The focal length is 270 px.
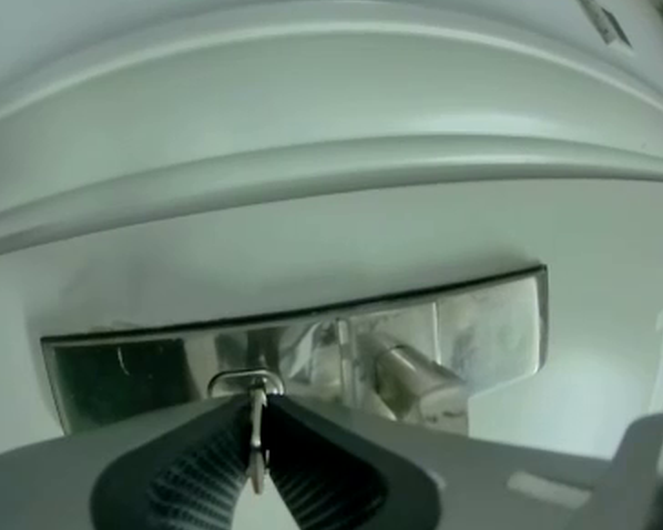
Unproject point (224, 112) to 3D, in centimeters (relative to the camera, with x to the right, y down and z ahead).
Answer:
(-5.1, -7.9, 12.2)

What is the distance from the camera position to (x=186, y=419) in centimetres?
7.4

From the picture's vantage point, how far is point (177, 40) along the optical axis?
0.351 feet

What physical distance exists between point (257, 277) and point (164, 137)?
0.091m

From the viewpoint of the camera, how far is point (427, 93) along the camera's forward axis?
0.144 m

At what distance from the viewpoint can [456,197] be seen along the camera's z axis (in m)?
0.155

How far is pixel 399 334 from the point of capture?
0.135 meters

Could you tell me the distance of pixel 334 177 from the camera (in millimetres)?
141

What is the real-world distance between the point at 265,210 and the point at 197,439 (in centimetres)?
10.3

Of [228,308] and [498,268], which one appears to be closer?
[228,308]

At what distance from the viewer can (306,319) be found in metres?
0.127

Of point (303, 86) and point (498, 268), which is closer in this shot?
point (303, 86)

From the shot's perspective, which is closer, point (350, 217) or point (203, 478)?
point (203, 478)

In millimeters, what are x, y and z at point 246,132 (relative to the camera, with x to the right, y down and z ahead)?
(-41, -69, 128)

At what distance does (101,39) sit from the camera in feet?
0.327

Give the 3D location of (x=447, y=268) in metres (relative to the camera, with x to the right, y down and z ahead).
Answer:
(0.064, 0.002, 0.152)

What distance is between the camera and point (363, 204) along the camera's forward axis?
14.2cm

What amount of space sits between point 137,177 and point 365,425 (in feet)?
0.514

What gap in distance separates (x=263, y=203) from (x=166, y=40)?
0.357 ft

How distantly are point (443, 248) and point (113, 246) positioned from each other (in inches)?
7.00
